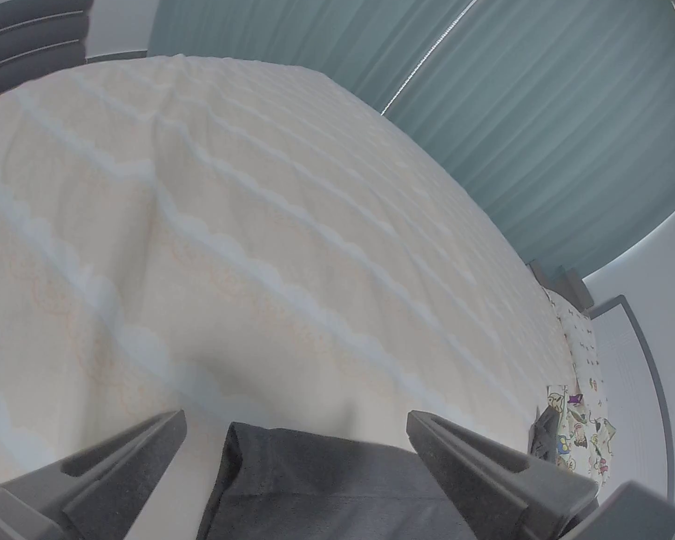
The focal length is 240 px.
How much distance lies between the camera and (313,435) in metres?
0.107

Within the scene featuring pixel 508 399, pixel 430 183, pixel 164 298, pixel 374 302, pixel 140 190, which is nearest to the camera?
pixel 164 298

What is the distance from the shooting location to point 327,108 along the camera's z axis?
0.479 metres

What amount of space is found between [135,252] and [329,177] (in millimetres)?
220

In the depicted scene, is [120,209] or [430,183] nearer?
[120,209]

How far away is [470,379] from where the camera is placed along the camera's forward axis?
0.226 m

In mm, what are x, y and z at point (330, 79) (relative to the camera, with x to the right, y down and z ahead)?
(0, -738, 820)

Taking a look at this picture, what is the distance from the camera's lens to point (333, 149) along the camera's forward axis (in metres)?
0.335

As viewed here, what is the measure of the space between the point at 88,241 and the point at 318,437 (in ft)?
0.543

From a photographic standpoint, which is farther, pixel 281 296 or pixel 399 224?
pixel 399 224

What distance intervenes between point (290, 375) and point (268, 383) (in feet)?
0.044

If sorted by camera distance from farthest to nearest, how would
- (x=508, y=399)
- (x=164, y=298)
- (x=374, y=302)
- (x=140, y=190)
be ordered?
(x=508, y=399), (x=374, y=302), (x=140, y=190), (x=164, y=298)

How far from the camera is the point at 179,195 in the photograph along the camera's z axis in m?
0.141

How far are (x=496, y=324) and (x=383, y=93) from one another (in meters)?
1.256

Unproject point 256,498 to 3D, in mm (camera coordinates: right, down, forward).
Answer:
(-31, 98, 72)

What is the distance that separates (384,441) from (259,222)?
171mm

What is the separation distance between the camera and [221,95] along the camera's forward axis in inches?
10.62

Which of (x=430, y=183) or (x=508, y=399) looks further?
(x=430, y=183)

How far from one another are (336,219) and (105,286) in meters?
0.189

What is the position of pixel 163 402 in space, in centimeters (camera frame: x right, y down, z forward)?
(-7.3, 5.6, 7.6)

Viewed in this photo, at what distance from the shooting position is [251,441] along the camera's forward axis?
0.088m

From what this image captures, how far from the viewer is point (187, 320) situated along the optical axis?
102mm

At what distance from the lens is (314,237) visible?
19.5 cm
